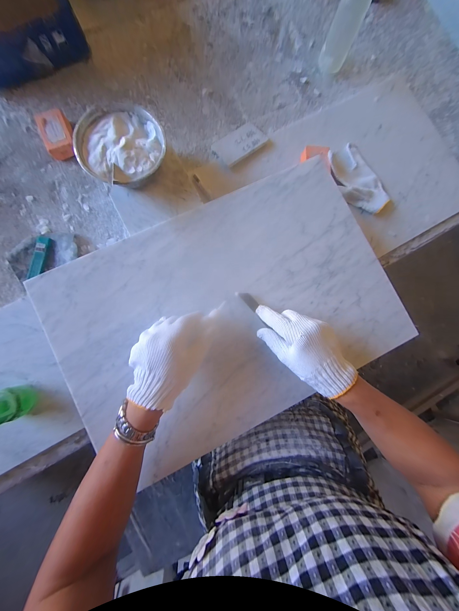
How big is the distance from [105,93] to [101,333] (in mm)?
585

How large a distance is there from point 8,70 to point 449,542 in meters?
1.057

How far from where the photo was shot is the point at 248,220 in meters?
0.371

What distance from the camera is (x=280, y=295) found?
0.351 m

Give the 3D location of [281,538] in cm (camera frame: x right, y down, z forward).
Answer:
(5.2, 22.9, 19.1)

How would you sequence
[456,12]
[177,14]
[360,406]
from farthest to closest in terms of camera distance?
[456,12], [177,14], [360,406]

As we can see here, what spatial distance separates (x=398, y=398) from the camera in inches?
50.14

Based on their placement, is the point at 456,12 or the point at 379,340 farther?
the point at 456,12

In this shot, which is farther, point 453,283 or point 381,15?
point 453,283

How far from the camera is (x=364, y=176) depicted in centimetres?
48.4

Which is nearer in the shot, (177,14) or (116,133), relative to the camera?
(116,133)

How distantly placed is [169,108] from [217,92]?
130 mm

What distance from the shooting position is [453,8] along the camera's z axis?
1.269m

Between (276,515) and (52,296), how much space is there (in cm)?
45.5

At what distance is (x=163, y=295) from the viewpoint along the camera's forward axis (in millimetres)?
348

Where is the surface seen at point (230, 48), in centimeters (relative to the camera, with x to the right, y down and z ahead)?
(0.2, -66.9, 50.6)

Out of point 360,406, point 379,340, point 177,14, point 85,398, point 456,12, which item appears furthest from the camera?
point 456,12

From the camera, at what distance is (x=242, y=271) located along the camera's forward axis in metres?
0.361

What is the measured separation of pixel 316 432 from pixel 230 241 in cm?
40.0

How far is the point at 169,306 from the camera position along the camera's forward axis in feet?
1.139

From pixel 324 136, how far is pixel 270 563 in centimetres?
75.9

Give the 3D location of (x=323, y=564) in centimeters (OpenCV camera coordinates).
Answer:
(8.1, 22.4, 16.8)

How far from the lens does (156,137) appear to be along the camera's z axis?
343mm
